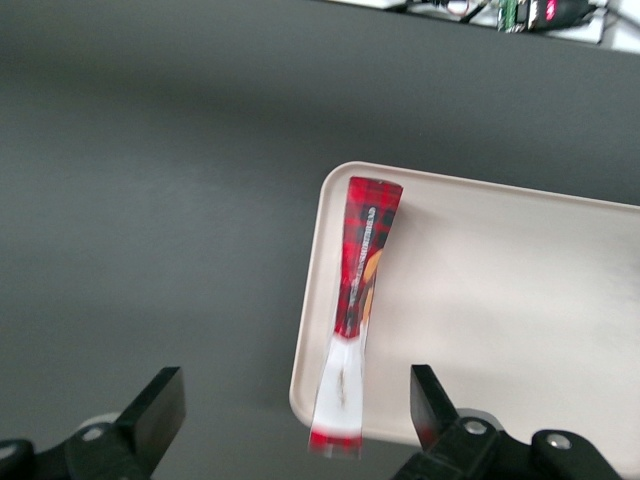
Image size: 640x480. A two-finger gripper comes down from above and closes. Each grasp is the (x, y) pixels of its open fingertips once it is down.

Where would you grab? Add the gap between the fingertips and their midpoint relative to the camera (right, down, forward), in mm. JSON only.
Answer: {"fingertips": [[321, 305], [379, 314]], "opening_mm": 47, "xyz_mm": [22, 52, 312]}

